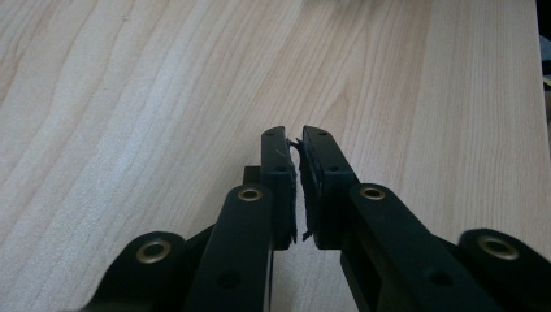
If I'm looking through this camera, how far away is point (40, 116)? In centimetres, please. 11cm.
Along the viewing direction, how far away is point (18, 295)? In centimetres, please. 9cm.
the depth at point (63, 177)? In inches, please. 4in.
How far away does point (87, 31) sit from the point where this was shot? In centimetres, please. 13cm.
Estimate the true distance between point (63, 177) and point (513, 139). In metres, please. 0.22m.
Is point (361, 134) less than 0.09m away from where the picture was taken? No.
